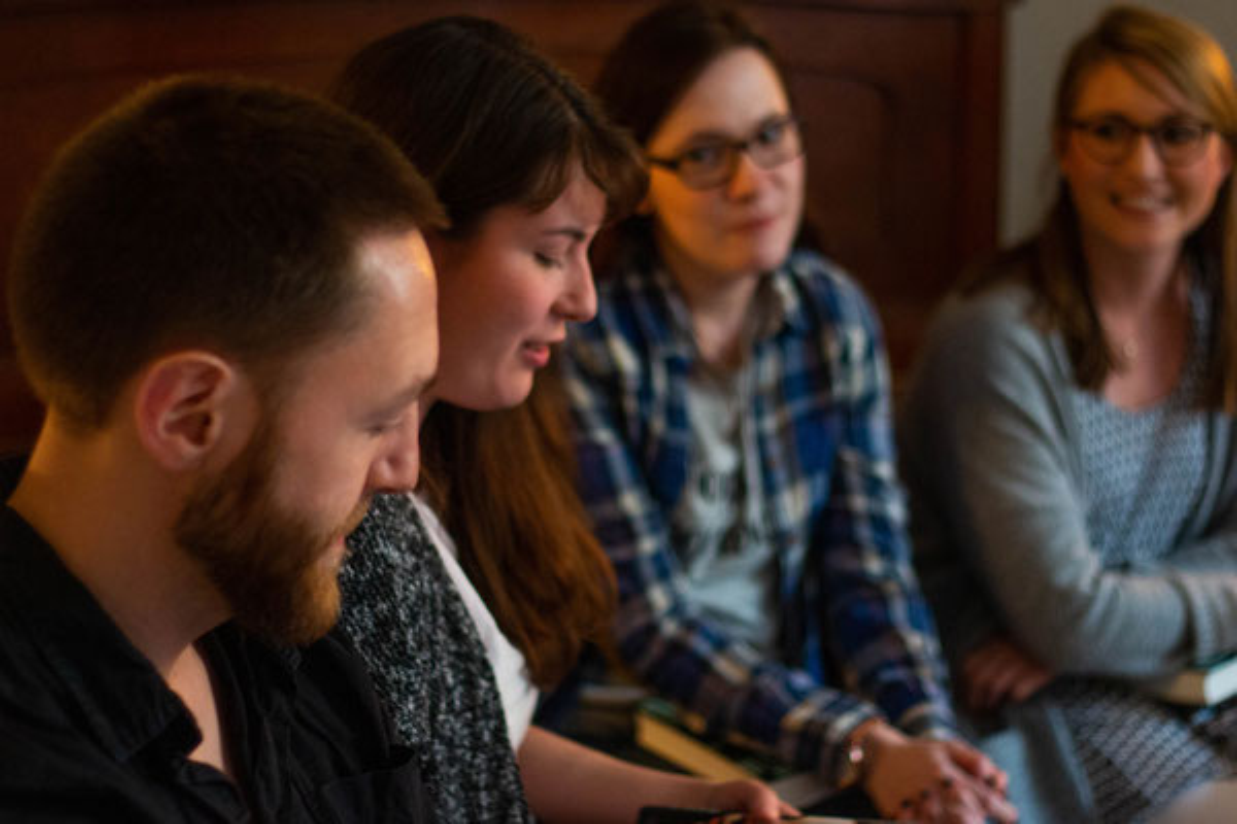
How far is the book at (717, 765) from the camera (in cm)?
249.9
